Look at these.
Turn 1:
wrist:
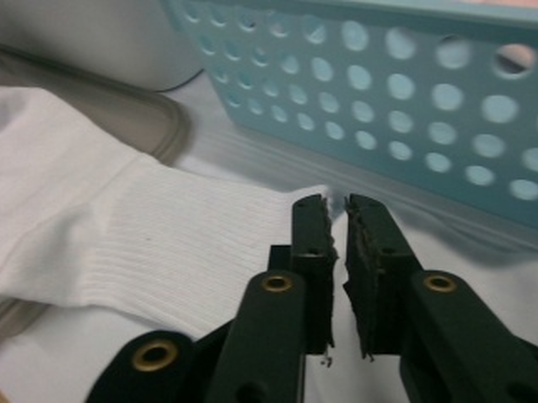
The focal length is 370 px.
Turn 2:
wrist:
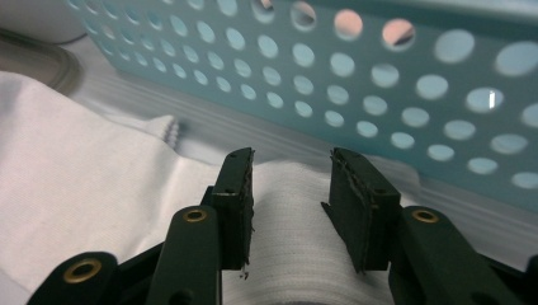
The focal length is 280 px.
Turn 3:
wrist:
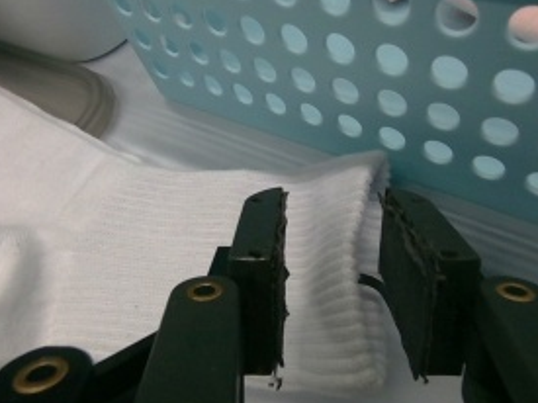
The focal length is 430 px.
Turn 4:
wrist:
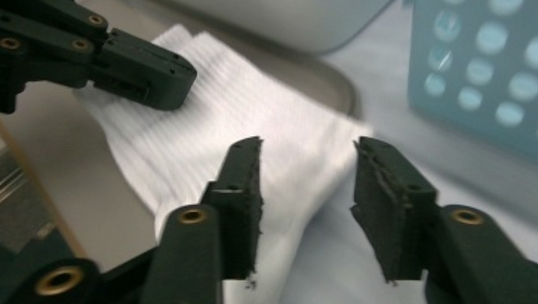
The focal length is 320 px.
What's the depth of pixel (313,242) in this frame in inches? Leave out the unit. 5.2
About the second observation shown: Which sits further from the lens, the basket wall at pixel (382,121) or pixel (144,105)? pixel (144,105)
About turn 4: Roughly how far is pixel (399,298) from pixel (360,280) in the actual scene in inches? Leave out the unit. 0.6
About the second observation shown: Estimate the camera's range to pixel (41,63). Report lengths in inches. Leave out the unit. 8.0
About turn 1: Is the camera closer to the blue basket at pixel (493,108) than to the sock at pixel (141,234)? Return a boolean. true
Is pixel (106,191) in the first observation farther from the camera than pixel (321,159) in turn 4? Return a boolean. true
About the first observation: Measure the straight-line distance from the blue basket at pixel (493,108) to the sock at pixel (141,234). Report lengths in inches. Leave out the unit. 5.8
